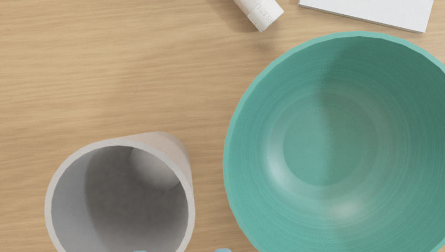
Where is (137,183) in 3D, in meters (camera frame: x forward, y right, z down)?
(0.268, -0.064, 0.042)

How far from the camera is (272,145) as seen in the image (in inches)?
10.41

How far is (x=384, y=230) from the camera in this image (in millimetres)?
246

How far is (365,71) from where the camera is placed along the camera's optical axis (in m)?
0.242

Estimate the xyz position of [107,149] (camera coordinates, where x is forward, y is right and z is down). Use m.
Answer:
(0.197, -0.063, 0.013)

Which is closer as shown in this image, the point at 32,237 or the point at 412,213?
the point at 412,213

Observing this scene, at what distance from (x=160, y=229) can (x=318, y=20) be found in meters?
0.181

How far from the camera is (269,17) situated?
0.240 meters

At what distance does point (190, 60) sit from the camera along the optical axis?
10.33 inches

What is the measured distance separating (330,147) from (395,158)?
0.045 meters

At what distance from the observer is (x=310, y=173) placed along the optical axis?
26.9 cm

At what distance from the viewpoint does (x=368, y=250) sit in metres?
0.239

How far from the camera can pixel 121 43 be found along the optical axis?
260 mm

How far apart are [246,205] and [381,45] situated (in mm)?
128

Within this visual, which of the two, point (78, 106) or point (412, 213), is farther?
point (78, 106)

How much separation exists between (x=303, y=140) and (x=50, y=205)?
0.572 feet

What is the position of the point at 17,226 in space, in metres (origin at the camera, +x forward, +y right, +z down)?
(0.274, -0.157, 0.077)

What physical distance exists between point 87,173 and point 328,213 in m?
0.170

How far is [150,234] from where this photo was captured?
0.675 ft
